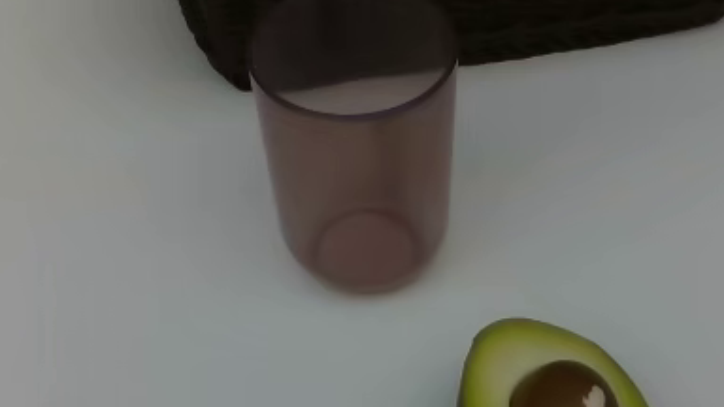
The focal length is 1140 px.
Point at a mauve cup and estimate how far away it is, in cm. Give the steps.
Location: (353, 59)
Endpoints: (263, 135), (451, 135)
Size in pixels = 451 - 263 = 188 px
Actual size ≈ 6.5 cm
Distance from the camera = focal length * actual size / size in pixels = 1140 * 6.5 / 188 = 39.4 cm
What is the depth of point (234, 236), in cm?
46.4
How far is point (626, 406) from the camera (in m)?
0.376
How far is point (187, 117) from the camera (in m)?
0.503
